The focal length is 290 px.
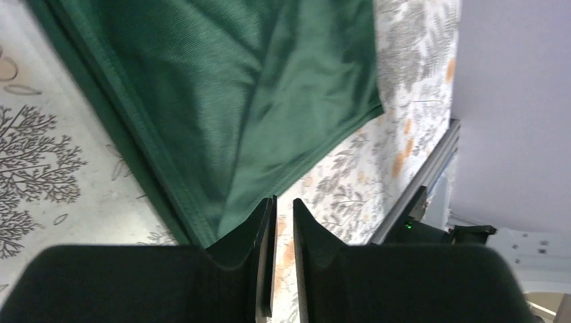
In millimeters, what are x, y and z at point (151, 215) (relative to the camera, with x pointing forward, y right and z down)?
(153, -72, 27)

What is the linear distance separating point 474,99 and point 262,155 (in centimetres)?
56.7

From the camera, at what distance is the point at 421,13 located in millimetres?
348

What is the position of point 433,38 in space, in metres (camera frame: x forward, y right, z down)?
(0.395, 0.201, -0.173)

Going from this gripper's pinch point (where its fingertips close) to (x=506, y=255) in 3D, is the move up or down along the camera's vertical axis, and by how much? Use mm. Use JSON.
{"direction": "down", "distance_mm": 86}

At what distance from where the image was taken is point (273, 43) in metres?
0.184

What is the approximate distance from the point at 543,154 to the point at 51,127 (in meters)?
0.744

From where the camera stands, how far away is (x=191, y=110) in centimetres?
15.3

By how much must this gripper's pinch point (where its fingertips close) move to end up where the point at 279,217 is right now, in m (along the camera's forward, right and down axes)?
(0.085, -0.004, 0.024)

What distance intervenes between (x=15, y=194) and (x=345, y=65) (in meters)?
0.229

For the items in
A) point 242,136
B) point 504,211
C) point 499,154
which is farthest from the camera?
point 504,211

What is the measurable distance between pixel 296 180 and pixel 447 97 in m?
0.416

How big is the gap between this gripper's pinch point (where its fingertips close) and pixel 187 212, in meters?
0.057

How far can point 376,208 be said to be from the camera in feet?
1.270

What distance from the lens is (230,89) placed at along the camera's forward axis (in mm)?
169

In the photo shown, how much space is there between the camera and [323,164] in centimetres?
26.5

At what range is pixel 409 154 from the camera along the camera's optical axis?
437 millimetres

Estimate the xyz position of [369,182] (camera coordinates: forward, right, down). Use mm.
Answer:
(350, 100, 22)

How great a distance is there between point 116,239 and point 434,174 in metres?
0.559

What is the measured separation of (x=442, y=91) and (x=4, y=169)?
54.1 cm

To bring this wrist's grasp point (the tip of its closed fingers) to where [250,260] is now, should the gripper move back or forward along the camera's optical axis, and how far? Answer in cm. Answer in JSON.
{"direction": "back", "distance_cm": 8.1}

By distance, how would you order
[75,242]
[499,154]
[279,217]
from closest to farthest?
1. [75,242]
2. [279,217]
3. [499,154]

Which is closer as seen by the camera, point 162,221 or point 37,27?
point 37,27

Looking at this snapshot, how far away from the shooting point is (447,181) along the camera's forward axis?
66.2 cm

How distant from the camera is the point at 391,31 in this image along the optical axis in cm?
30.1

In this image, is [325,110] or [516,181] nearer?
[325,110]

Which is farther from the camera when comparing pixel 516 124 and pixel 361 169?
pixel 516 124
